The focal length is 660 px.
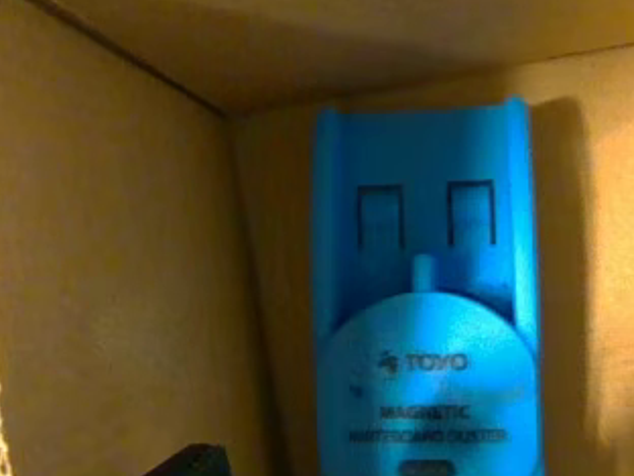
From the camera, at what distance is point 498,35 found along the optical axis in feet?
0.477

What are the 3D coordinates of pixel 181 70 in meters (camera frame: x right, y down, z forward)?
(-0.027, -0.034, 0.143)

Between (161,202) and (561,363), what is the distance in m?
0.107

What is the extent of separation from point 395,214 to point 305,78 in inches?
1.51

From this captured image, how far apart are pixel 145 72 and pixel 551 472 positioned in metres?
0.137

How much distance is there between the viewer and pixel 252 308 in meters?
0.180

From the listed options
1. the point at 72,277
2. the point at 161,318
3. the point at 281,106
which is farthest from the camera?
the point at 281,106

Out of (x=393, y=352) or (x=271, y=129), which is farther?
(x=271, y=129)

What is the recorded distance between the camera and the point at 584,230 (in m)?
0.167

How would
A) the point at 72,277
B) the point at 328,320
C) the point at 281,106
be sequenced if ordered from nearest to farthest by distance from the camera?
the point at 72,277 → the point at 328,320 → the point at 281,106

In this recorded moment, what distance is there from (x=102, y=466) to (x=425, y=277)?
74 mm

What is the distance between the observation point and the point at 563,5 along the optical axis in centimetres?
13.2

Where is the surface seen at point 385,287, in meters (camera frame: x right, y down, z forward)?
(0.016, 0.012, 0.153)

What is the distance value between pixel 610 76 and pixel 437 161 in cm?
5.6

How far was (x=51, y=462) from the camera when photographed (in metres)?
0.093

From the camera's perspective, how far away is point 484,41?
0.488 feet

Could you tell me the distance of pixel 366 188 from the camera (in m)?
0.160

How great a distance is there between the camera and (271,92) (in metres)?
0.167

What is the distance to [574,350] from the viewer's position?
166 mm

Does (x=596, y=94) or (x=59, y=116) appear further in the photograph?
(x=596, y=94)

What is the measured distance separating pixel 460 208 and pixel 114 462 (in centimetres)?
8.9

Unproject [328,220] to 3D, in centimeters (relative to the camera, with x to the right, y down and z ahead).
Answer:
(0.3, -0.4, 15.6)

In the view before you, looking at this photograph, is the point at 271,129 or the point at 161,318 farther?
the point at 271,129
